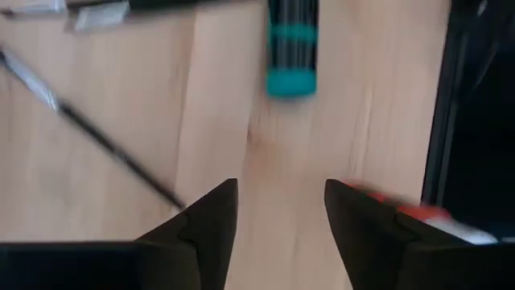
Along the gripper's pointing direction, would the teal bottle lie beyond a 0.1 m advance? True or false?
False.
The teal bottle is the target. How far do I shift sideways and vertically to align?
0.010 m right / 0.062 m up.
